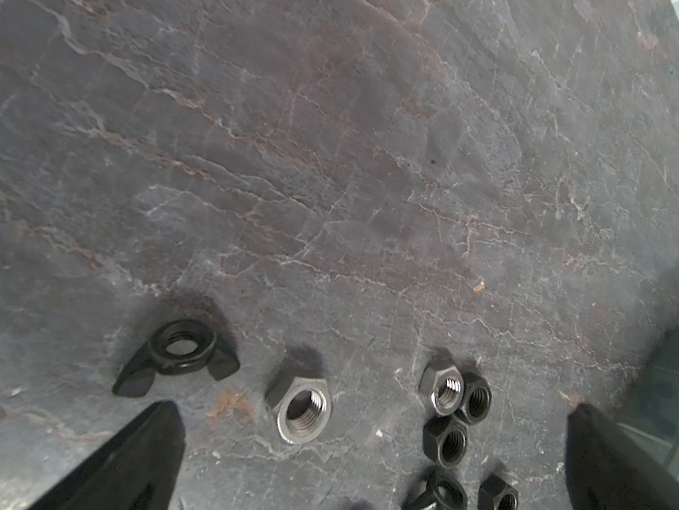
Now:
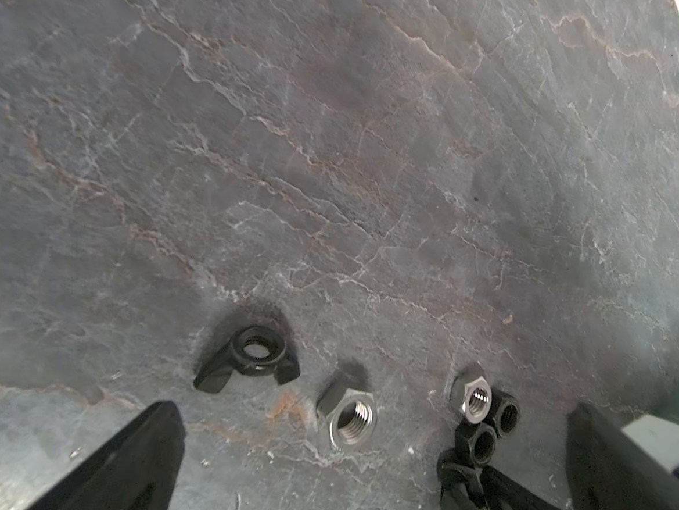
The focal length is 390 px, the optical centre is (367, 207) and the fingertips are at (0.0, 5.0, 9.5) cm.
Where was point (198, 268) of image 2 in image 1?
[108, 263]
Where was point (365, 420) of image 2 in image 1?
[320, 409]
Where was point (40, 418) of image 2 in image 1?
out of view
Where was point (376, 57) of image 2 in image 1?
[302, 13]
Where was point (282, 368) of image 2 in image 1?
[214, 363]
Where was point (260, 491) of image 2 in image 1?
[208, 494]
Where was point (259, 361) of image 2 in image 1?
[182, 358]
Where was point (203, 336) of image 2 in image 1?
[121, 336]
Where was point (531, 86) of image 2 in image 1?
[488, 36]
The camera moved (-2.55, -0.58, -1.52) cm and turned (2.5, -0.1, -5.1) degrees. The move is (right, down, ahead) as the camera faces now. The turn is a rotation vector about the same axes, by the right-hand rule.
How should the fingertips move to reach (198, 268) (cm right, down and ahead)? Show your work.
In image 1: (108, 263)
Lens distortion: small
Without the rotation = (108, 263) rotated by (-2.5, 0.1, 5.1) degrees = (103, 257)
Parallax in x = 103 − 198 = -95 px
Pixels from centre = 103 − 367 = -264 px
Depth = (focal length × move right − pixels from centre × move ahead) / parallax = (390 × (-2.55) − (-264) × (-1.52)) / (-95) = (-994.5 − 401.28) / (-95) = -1395.78 / (-95) = 14.7 cm
Right of the camera ≈ -6.4 cm
Down from the camera ≈ 2.1 cm
Offset = (right, down, depth) − fingertips = (-6.4, 2.1, 14.7) − (0.0, 5.0, 9.5) = (-6.4, -2.9, 5.2) cm
Between the fingers? no
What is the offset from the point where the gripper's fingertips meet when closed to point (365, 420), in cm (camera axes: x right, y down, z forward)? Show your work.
In image 1: (320, 409)
Lens distortion: small
Without the rotation = (320, 409) rotated by (-2.5, 0.1, 5.1) degrees = (301, 426)
Parallax in x = 301 − 365 = -64 px
Pixels from centre = 301 − 367 = -66 px
Depth = (focal length × move right − pixels from centre × move ahead) / parallax = (390 × (-2.55) − (-66) × (-1.52)) / (-64) = (-994.5 − 100.32) / (-64) = -1094.82 / (-64) = 17.1 cm
Right of the camera ≈ -0.1 cm
Down from the camera ≈ 8.8 cm
Offset = (right, down, depth) − fingertips = (-0.1, 8.8, 17.1) − (0.0, 5.0, 9.5) = (-0.1, 3.8, 7.6) cm
Between the fingers? no
